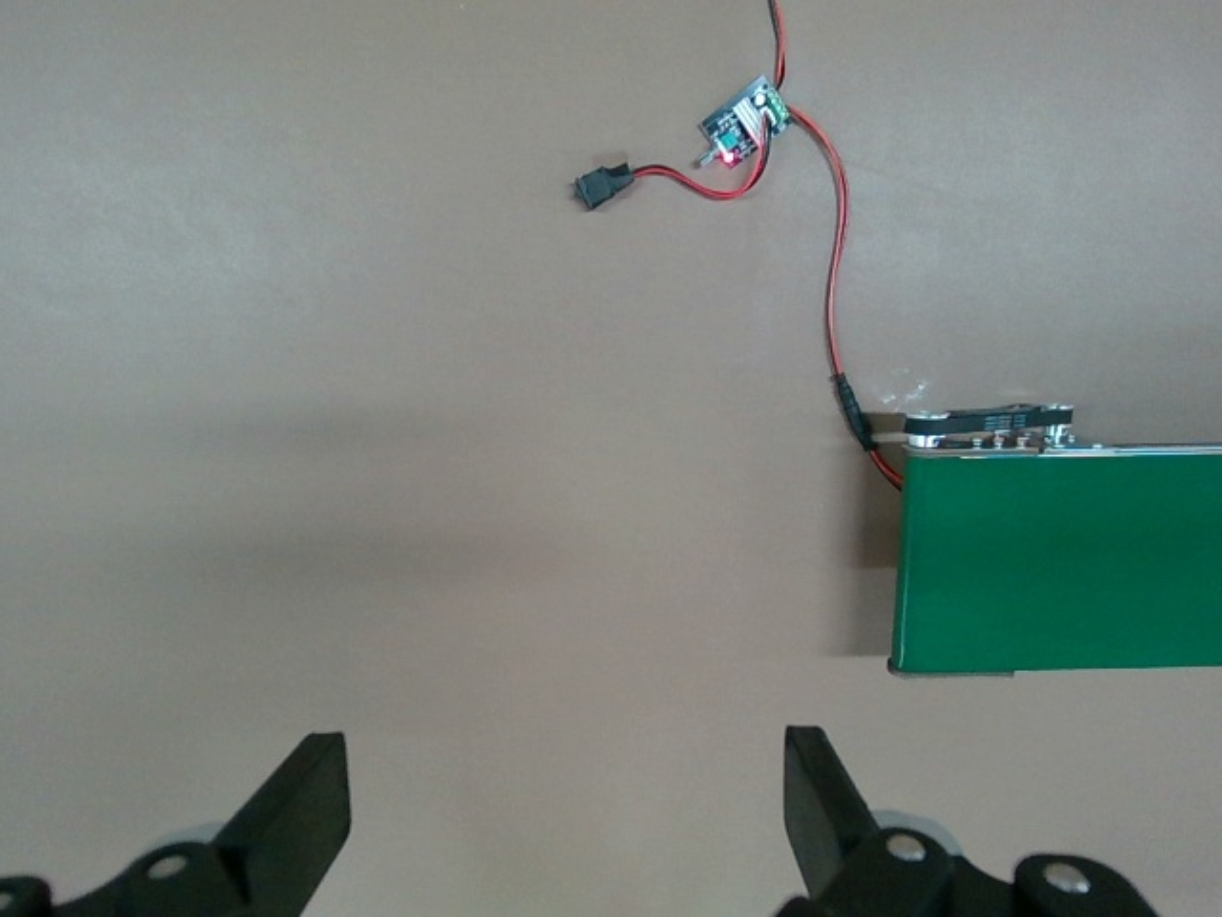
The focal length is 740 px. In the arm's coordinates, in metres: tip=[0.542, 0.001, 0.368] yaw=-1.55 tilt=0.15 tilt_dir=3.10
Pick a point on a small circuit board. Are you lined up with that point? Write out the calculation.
Small circuit board: at (743, 125)
Spot straight below the gripper: (606, 431)
Gap right in the image ≈ 0.094 m
Gap up in the image ≈ 0.201 m
Image right, in the arm's axes = (cos(yaw), sin(yaw)) = (cos(-1.55), sin(-1.55)) = (0.021, -1.000)
Image up, in the arm's axes = (-sin(yaw), cos(yaw)) = (1.000, 0.021)
Move = gap right × image right + gap up × image up = 0.094 × (0.021, -1.000) + 0.201 × (1.000, 0.021) = (0.203, -0.090) m
Target = tip + move = (0.542, 0.001) + (0.203, -0.090) = (0.745, -0.089) m
Length of the move = √(0.203² + (-0.090)²) = 0.222 m
Lined up (within 0.02 m)? 0.222 ≥ 0.02, so no
